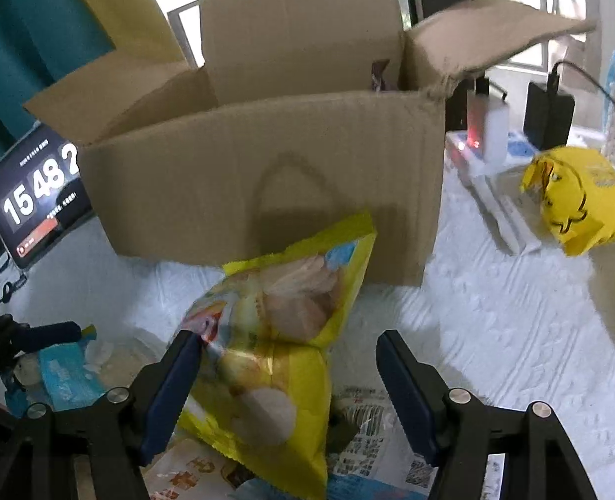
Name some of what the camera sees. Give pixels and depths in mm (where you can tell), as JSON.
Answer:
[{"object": "brown cardboard box", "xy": [273, 176], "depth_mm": 154}, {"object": "yellow chip bag", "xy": [278, 350], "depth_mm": 101}, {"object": "white cloth-covered table", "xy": [517, 340], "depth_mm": 153}, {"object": "dark packet", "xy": [380, 74]}]

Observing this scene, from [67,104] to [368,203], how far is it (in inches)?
11.68

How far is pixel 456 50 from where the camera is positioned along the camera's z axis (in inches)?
5.53

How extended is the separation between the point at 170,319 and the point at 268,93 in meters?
0.297

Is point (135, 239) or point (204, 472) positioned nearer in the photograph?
point (204, 472)

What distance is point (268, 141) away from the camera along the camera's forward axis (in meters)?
0.146

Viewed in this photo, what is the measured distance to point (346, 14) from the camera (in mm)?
277

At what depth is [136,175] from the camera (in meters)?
0.177

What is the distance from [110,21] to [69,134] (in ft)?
0.711

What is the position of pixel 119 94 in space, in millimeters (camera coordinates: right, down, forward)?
(-195, -165, 247)

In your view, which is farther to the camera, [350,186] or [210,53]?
[210,53]

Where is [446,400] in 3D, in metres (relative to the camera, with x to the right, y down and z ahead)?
(0.039, 0.041, 0.071)

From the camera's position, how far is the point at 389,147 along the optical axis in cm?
13.4

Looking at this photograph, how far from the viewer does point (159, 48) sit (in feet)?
1.007

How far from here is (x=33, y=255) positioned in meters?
0.319

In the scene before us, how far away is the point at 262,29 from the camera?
12.06 inches

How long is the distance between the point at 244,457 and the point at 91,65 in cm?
41.1

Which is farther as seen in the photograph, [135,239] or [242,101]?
[242,101]
